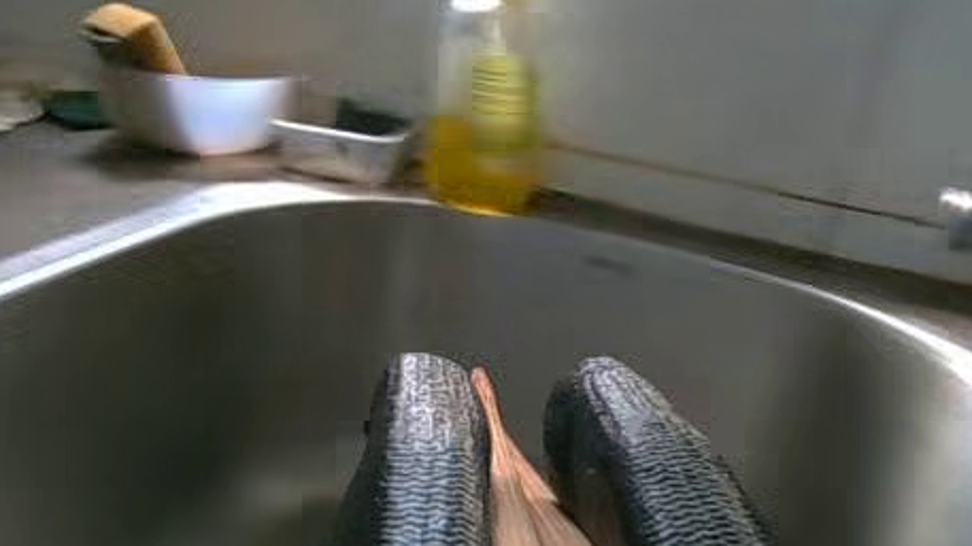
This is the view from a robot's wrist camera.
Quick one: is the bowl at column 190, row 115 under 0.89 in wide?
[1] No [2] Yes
1
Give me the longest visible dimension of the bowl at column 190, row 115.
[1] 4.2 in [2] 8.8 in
1
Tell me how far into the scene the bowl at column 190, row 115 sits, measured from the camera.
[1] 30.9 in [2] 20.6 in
2
